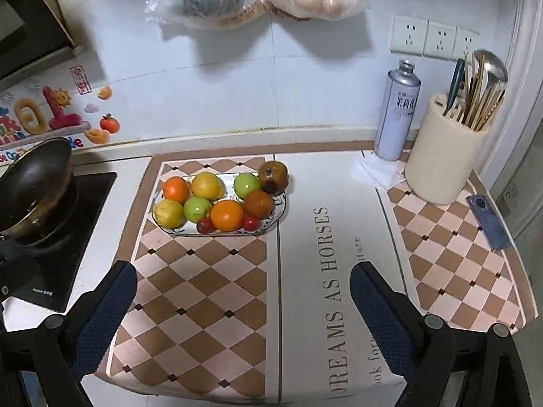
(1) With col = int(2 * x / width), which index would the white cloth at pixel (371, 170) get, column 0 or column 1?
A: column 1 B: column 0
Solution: A: column 1
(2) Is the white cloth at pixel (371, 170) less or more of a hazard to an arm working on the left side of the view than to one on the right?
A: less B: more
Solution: A: less
